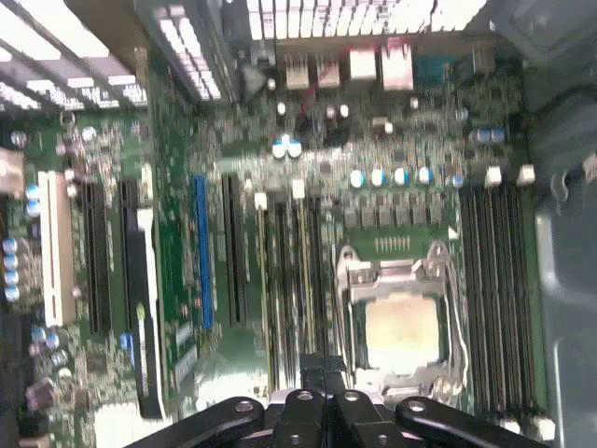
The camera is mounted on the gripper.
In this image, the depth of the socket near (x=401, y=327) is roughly 21.8 cm.
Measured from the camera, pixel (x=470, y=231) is 22.4 cm away.
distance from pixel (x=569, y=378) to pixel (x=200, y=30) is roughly 26.5 cm
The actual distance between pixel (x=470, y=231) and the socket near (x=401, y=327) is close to 7.2 cm.
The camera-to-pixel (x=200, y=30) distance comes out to 14.4 cm.
